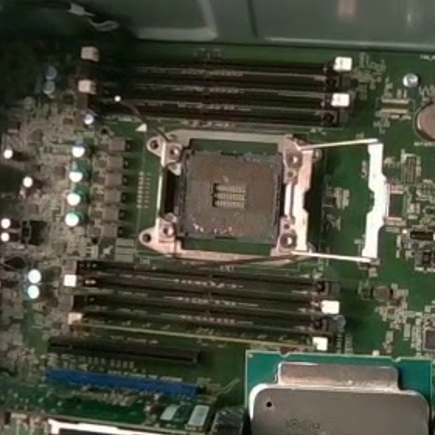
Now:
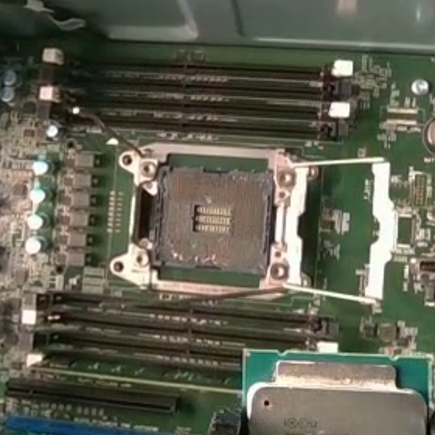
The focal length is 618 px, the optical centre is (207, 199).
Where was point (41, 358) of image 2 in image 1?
[80, 316]
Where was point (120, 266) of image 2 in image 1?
[148, 237]
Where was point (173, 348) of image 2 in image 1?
[195, 309]
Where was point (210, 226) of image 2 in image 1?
[227, 202]
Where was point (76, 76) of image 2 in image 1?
[110, 72]
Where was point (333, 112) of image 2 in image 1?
[334, 102]
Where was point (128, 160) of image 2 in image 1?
[155, 145]
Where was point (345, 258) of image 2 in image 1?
[345, 229]
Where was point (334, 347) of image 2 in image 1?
[336, 306]
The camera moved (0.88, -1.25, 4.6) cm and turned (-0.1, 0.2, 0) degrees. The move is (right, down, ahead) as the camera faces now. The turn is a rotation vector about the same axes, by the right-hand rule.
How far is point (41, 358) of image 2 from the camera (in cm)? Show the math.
Match in image 1: (80, 316)
Lens distortion: small
Without the rotation = (80, 316) rotated by (0.1, -0.2, 0) degrees = (78, 315)
Disparity in y = 315 - 358 = -43 px
Pixels from centre = 315 - 199 = 116 px
Depth = (focal length * move down - pixels from centre * move ahead) / disparity = (618 * (-1.25) - 116 * 4.6) / (-43) = (-772.5 - 533.6) / (-43) = -1306.1 / (-43) = 30.4 cm
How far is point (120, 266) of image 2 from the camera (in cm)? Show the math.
Match in image 1: (148, 237)
Lens distortion: small
Without the rotation = (148, 237) rotated by (0.1, -0.2, 0) degrees = (146, 236)
Disparity in y = 236 - 266 = -30 px
Pixels from centre = 236 - 199 = 37 px
Depth = (focal length * move down - pixels from centre * move ahead) / disparity = (618 * (-1.25) - 37 * 4.6) / (-30) = (-772.5 - 170.2) / (-30) = -942.7 / (-30) = 31.4 cm
